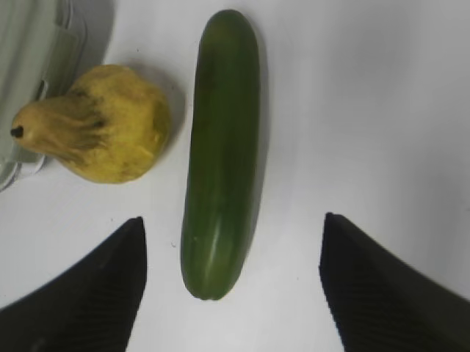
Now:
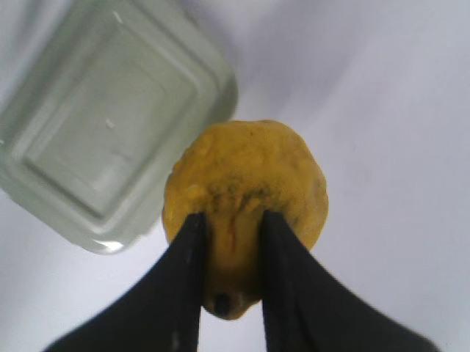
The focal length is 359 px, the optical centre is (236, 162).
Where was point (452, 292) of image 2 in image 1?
[412, 139]
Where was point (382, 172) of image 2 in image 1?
[268, 35]
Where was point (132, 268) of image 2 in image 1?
[58, 233]
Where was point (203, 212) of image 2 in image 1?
moved
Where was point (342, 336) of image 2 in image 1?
on the gripper
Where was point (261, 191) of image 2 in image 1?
moved
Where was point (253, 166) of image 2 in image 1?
moved
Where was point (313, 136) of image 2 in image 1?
[180, 30]
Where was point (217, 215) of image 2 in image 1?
moved
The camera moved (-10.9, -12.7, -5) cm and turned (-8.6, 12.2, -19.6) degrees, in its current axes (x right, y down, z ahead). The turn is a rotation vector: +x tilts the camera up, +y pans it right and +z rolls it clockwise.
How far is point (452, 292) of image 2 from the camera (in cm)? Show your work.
Same point in image 1: (412, 139)
Lens distortion: small
Corrected for the turn = (412, 139) rotated by (8.6, -12.2, 19.6) degrees = (334, 133)
Parallax in y = 133 - 292 = -159 px
Pixels from centre = 133 - 162 = -29 px
Depth = (focal length * move down - pixels from centre * move ahead) / parallax = (359 * (-12.7) - (-29) * (-5)) / (-159) = (-4559.3 - 145) / (-159) = -4704.3 / (-159) = 29.6 cm
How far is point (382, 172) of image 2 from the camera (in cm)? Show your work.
Same point in image 1: (268, 35)
Lens distortion: small
Corrected for the turn = (268, 35) rotated by (8.6, -12.2, 19.6) degrees = (245, -21)
Parallax in y = -21 - 172 = -193 px
Pixels from centre = -21 - 162 = -183 px
Depth = (focal length * move down - pixels from centre * move ahead) / parallax = (359 * (-12.7) - (-183) * (-5)) / (-193) = (-4559.3 - 915) / (-193) = -5474.3 / (-193) = 28.4 cm
